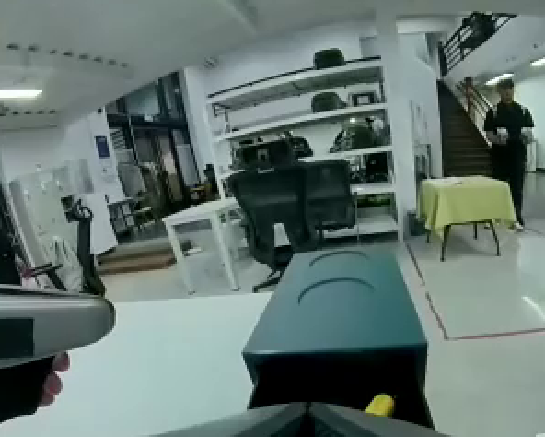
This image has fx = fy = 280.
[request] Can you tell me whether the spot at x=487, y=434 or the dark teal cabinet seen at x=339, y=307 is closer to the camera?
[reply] Closer: the dark teal cabinet seen at x=339, y=307
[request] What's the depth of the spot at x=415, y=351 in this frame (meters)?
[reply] The depth is 0.17 m.
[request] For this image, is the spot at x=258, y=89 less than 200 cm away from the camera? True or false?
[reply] false
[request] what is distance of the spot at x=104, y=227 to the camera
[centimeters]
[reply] It's 482 cm away.
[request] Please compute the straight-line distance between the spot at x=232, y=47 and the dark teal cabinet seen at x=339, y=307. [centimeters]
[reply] My estimate is 410 cm.
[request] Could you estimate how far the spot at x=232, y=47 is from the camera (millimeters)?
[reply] Depth: 3551 mm.
